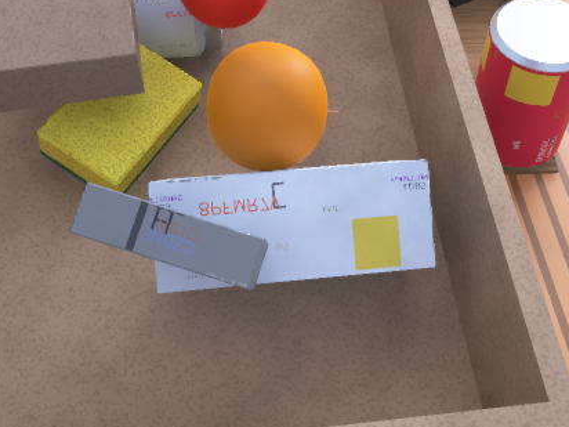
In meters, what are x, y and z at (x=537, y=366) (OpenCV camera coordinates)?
(0.123, 0.074, 0.391)

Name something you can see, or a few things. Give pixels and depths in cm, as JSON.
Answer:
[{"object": "box", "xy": [311, 219], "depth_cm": 47.1}]

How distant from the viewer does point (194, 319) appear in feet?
1.768

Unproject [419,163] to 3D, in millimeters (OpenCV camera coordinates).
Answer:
(79, -29, 472)

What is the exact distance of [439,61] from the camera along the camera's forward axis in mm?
527

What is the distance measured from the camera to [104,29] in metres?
0.535

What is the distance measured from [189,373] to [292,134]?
16.4 cm

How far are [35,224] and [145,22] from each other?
171mm

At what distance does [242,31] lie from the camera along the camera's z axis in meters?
0.697

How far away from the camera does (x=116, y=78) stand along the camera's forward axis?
53.9 cm

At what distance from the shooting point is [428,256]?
18.72 inches

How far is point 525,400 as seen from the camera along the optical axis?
1.362ft

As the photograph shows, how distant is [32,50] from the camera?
0.526 metres
